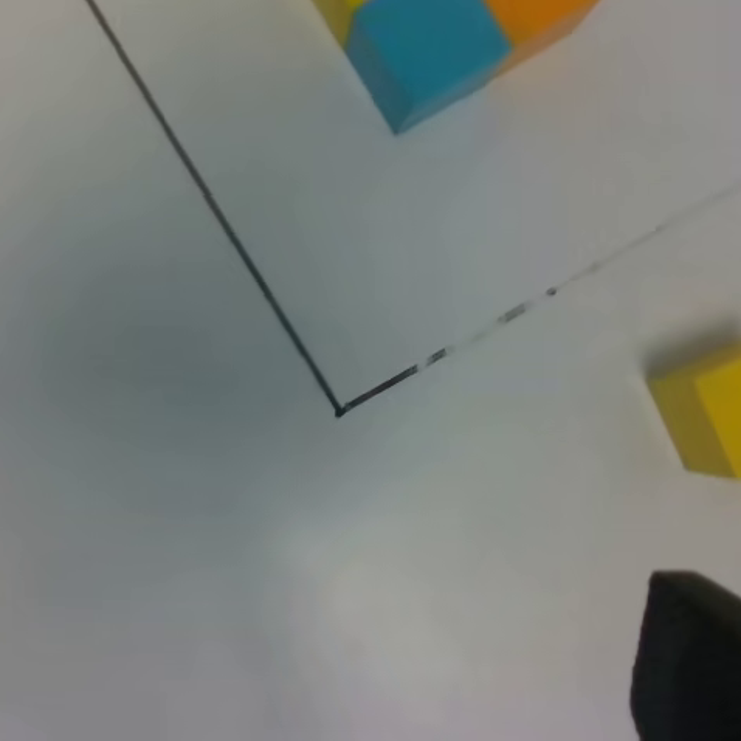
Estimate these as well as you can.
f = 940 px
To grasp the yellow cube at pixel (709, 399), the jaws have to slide right.
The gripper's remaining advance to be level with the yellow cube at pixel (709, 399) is 8.0 in.
